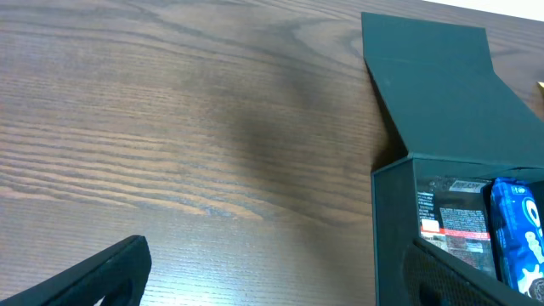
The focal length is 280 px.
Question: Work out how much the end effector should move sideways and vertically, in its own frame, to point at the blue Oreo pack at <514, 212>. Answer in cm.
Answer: To center the blue Oreo pack at <514, 212> on the tool axis, the gripper moves 27 cm to the right and 12 cm down.

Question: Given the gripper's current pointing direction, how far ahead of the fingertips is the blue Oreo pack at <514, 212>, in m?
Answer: The blue Oreo pack at <514, 212> is 0.17 m ahead.

